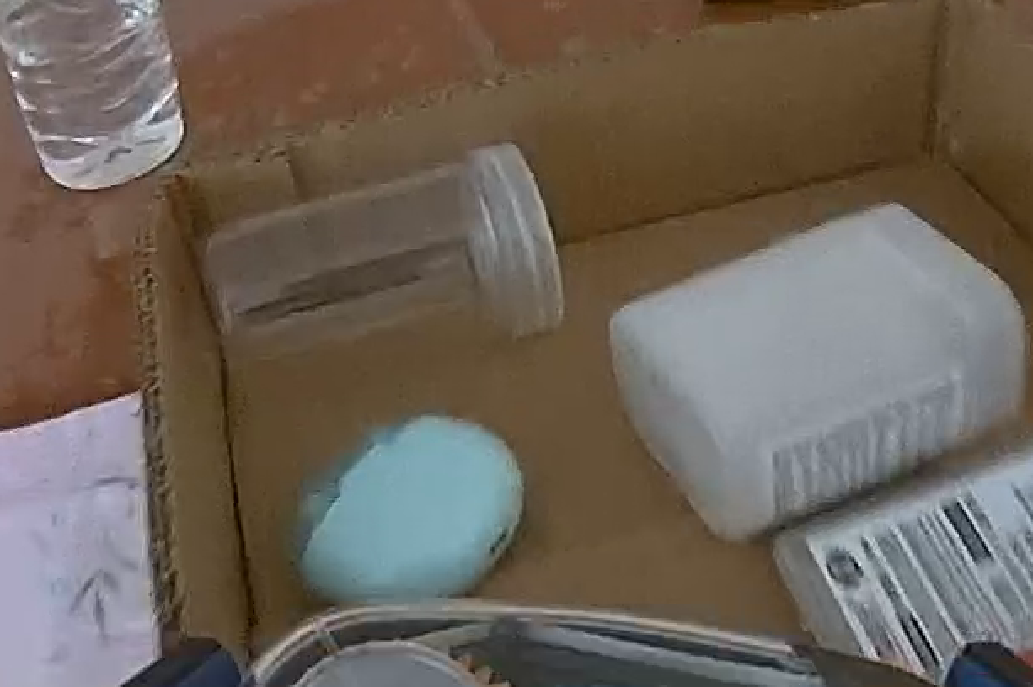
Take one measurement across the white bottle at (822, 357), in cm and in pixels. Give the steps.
Actual span ≈ 6.6 cm
Opposite edges: (774, 243), (879, 489)
Apparent span = √((879 - 774)² + (489 - 243)²) = 267 px
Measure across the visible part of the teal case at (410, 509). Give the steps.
Actual span ≈ 5.2 cm
Opposite edges: (299, 509), (523, 509)
Apparent span = 523 - 299 = 224 px
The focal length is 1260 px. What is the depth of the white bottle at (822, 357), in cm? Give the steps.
Depth = focal length · actual span / apparent span = 1260 · 6.6 / 267 = 31.1 cm
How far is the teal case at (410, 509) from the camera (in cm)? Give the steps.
Depth = focal length · actual span / apparent span = 1260 · 5.2 / 224 = 29.2 cm
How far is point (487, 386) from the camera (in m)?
0.343
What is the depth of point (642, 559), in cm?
29.3
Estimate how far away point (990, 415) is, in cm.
29.3
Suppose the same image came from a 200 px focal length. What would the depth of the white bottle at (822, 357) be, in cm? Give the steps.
Depth = focal length · actual span / apparent span = 200 · 6.6 / 267 = 4.9 cm
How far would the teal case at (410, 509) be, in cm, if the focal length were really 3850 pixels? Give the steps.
Depth = focal length · actual span / apparent span = 3850 · 5.2 / 224 = 89.4 cm
